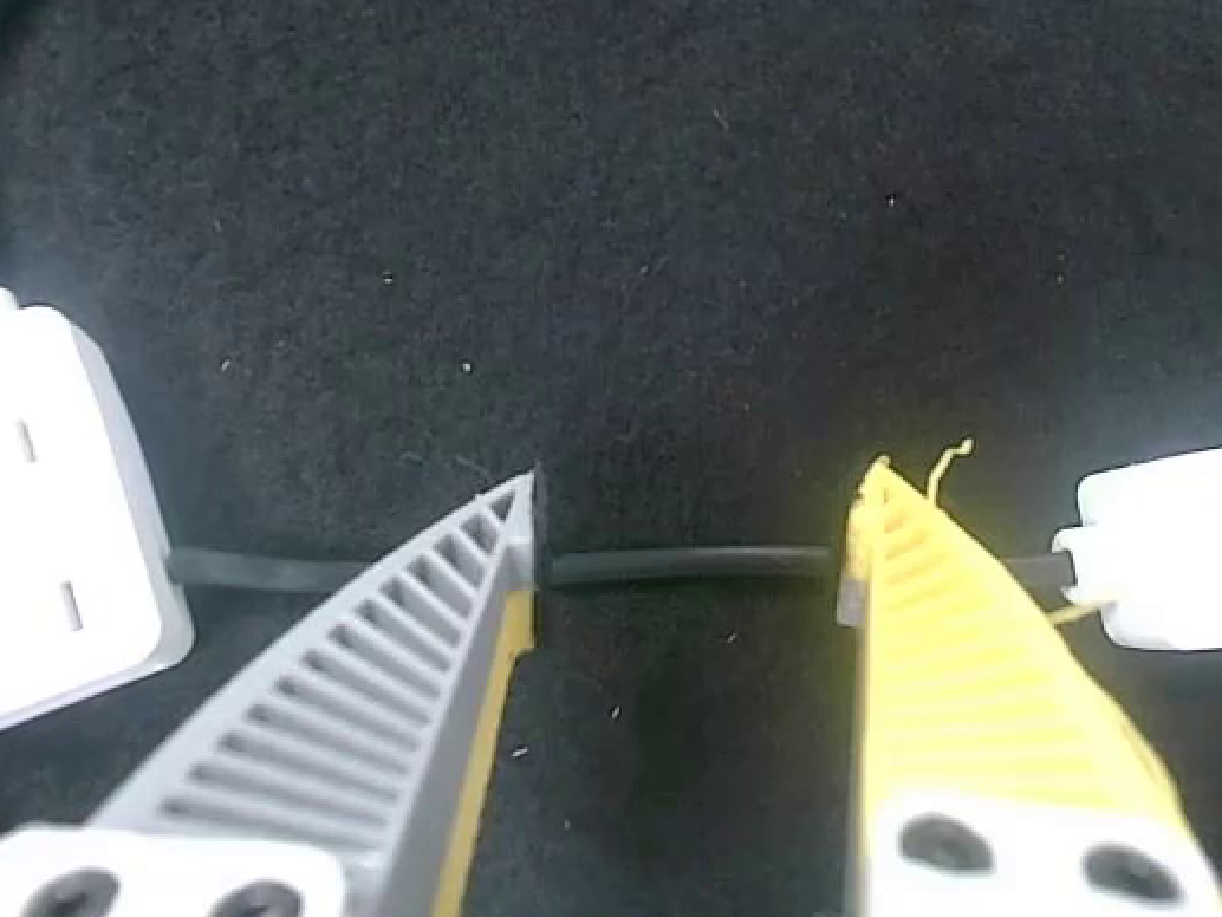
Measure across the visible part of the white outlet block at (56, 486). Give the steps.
Physical size ~ 5.4 cm
Edge pixels: (56, 310), (56, 710)
Size in the image = 710 - 310 = 400 px
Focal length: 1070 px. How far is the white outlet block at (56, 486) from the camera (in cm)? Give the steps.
Depth = focal length * physical size / size in the image = 1070 * 5.4 / 400 = 14.4 cm
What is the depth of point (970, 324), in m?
0.190
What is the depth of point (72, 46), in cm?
18.2
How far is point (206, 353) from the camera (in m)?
0.169
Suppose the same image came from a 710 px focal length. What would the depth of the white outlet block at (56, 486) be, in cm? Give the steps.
Depth = focal length * physical size / size in the image = 710 * 5.4 / 400 = 9.6 cm
